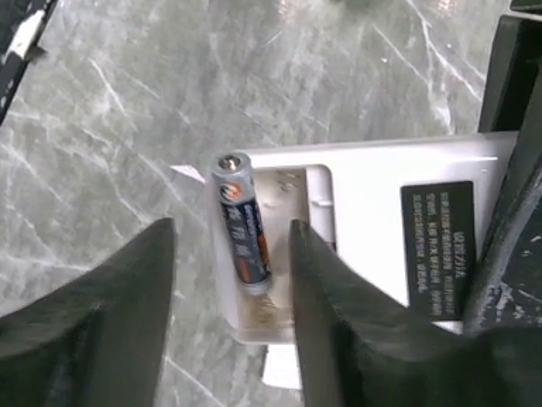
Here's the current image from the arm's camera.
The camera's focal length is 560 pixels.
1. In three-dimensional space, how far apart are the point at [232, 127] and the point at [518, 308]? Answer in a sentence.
A straight line from the point at [232, 127] to the point at [518, 308] would be 251 mm long.
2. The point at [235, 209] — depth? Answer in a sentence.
In camera coordinates, the point at [235, 209] has a depth of 138 mm.
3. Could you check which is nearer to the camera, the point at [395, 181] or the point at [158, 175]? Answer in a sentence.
Between the point at [395, 181] and the point at [158, 175], the one that comes first in depth is the point at [395, 181].
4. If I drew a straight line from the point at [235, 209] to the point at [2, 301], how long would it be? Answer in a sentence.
Between the point at [235, 209] and the point at [2, 301], the distance is 266 mm.
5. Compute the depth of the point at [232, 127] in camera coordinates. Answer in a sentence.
The estimated depth of the point at [232, 127] from the camera is 359 mm.
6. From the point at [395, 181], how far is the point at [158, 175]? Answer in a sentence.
Between the point at [395, 181] and the point at [158, 175], the distance is 240 mm.
